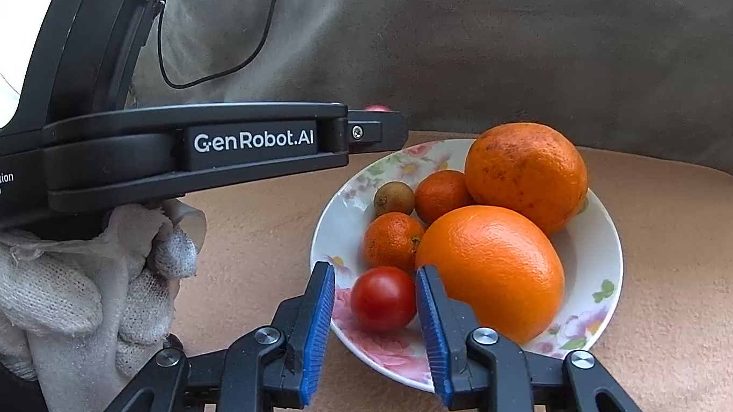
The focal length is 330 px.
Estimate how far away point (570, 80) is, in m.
0.203
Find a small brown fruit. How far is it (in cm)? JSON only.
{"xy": [394, 198], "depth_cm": 19.8}
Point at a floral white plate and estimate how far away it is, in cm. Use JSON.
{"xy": [598, 237], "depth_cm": 15.9}
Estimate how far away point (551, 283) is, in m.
0.117
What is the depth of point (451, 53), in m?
0.219
